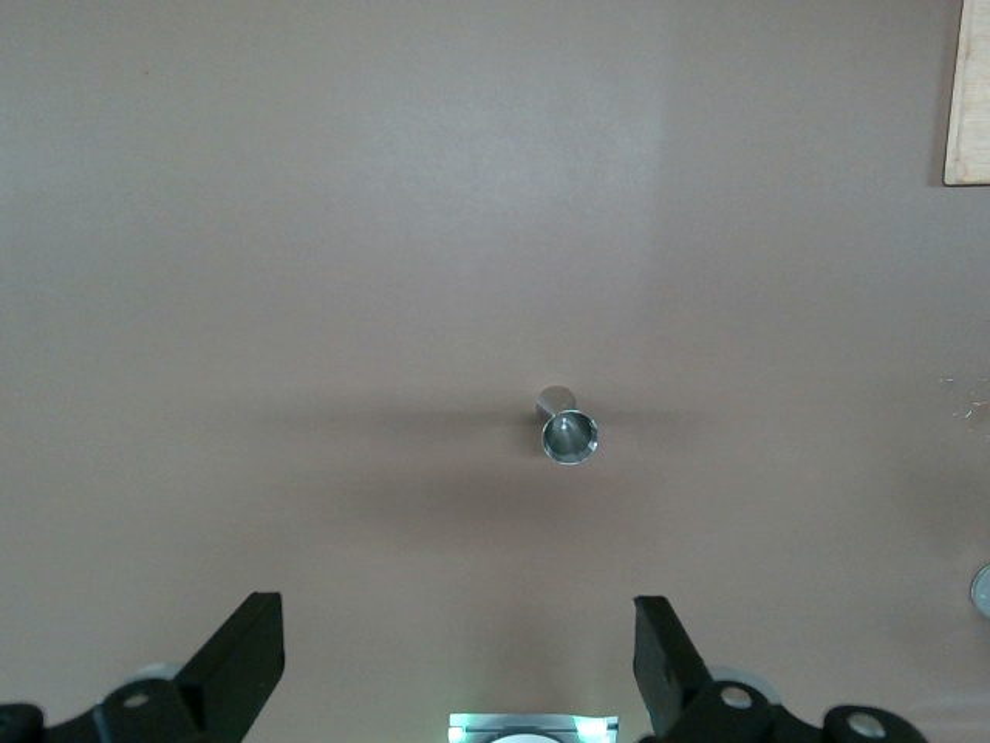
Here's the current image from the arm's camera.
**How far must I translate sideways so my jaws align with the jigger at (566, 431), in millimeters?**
Right by 67 millimeters.

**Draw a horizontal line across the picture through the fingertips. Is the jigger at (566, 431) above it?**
Yes.

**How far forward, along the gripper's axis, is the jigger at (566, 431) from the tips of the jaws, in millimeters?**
354 millimeters.

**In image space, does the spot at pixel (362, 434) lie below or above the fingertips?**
Above.

